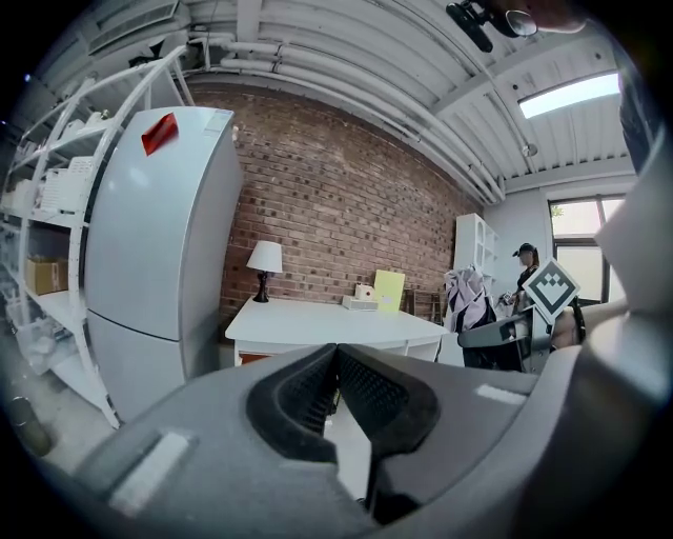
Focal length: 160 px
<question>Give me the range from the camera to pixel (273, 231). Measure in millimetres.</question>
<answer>1050 millimeters.</answer>
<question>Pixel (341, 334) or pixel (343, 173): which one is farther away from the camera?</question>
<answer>Pixel (343, 173).</answer>
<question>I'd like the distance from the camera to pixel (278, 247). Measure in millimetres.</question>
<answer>922 millimeters.</answer>
